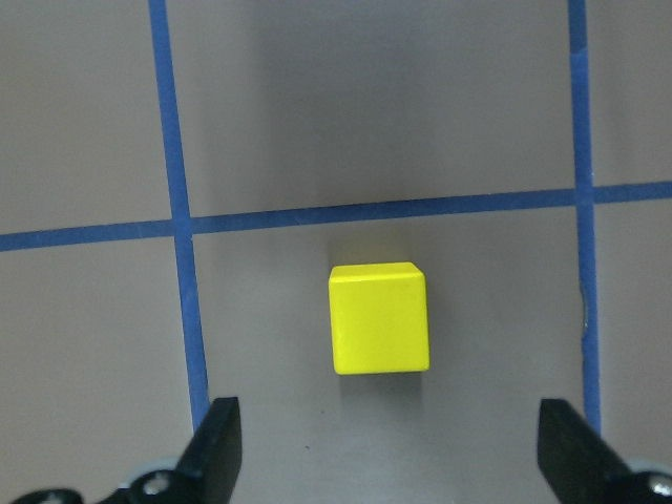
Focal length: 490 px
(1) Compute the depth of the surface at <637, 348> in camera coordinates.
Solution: Approximately 11.8 in.
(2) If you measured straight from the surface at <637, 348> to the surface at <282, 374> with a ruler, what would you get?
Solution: Approximately 8.7 in.
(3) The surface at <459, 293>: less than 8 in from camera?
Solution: Nope.
